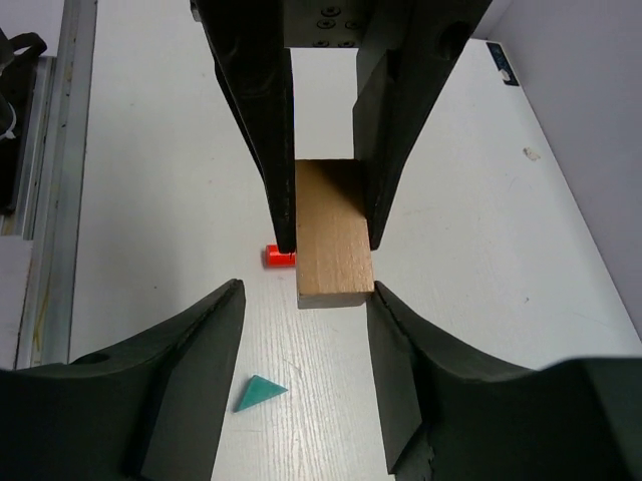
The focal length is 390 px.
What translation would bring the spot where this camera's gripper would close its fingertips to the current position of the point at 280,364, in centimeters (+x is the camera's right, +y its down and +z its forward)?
(-3.5, 10.3, 24.9)

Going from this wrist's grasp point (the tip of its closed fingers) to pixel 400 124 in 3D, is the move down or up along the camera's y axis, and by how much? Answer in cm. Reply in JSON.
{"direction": "up", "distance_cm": 5.2}

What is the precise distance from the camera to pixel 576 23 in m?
0.620

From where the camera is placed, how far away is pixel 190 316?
0.105 m

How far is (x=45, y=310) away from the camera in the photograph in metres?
0.368

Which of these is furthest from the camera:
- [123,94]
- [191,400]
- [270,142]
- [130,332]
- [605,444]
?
[123,94]

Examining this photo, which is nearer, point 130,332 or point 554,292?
point 130,332

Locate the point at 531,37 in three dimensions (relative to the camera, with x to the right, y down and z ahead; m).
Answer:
(0.379, -0.378, 0.701)

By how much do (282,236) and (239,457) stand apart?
29.7 centimetres

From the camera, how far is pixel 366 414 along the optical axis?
40.1 cm

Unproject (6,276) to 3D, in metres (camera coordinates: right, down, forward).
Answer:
(-0.290, 0.027, 0.357)

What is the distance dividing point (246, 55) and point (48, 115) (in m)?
0.483

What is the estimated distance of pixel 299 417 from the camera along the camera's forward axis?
382mm

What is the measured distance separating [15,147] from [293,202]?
1.417ft

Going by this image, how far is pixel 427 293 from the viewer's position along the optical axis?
0.481m

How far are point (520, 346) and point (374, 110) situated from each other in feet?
1.519

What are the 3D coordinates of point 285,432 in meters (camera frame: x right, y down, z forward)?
(-0.034, 0.178, 0.373)

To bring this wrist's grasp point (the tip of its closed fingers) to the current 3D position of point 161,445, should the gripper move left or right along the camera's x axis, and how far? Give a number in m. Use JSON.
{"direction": "left", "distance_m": 0.024}

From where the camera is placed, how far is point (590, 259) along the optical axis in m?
0.582

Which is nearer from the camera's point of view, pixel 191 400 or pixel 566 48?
pixel 191 400

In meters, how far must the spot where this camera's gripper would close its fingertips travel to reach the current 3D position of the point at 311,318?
0.285

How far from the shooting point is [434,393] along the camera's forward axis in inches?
2.47

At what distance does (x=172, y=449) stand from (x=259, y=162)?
79mm

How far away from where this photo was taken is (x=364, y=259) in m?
0.132

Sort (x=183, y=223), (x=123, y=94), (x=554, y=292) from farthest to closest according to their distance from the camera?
(x=554, y=292), (x=123, y=94), (x=183, y=223)
